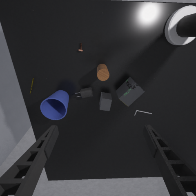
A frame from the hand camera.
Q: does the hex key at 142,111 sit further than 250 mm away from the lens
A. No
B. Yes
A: B
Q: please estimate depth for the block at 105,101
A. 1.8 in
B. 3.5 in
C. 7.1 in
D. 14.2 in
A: D
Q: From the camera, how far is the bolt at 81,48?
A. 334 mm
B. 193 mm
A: A
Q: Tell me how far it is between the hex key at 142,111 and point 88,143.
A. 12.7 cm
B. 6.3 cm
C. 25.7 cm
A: C
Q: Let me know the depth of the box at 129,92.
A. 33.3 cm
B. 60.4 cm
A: A
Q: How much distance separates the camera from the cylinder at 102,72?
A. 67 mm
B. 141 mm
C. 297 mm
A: C
